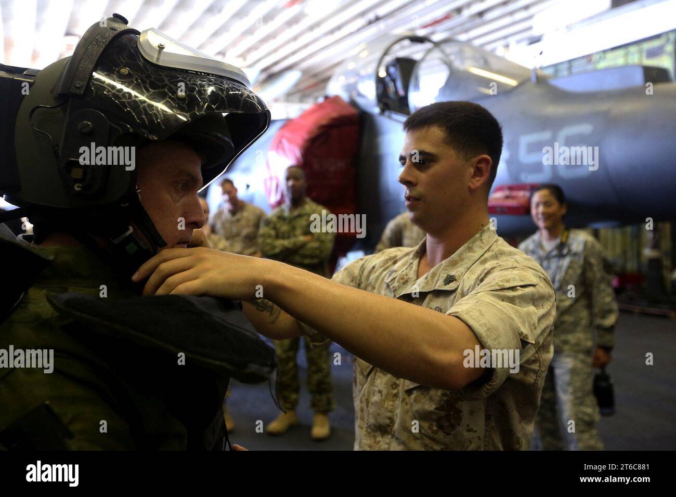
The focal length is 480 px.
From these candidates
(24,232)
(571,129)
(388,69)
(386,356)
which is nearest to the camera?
(386,356)

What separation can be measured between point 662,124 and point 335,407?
2.66 meters

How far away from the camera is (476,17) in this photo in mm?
6148

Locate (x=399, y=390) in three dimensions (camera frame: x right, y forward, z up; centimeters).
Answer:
(16, 123, -37)

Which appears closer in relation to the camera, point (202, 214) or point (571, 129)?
point (202, 214)

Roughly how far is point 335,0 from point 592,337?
4.77 meters

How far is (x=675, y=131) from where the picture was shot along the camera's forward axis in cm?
215

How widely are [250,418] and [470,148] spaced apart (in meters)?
2.78

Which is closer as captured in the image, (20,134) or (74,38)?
(20,134)

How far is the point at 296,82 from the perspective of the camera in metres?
8.74

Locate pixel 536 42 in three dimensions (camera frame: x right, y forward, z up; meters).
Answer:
(1.45, 3.48, 1.50)

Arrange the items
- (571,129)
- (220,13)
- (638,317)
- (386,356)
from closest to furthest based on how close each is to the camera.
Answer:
(386,356) < (571,129) < (220,13) < (638,317)

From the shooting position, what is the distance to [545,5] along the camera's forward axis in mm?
5551

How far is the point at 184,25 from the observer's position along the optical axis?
224 inches

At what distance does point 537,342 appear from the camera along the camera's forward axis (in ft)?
3.50

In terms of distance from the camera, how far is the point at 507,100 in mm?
2945

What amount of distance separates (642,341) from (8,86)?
669 centimetres

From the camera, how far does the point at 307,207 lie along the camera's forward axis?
11.6ft

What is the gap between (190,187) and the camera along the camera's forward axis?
0.90 metres

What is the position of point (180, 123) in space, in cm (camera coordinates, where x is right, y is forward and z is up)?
(-26, 78, 21)

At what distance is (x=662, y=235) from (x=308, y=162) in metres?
8.09

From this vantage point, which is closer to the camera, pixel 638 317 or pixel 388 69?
pixel 388 69

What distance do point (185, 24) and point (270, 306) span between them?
543 centimetres
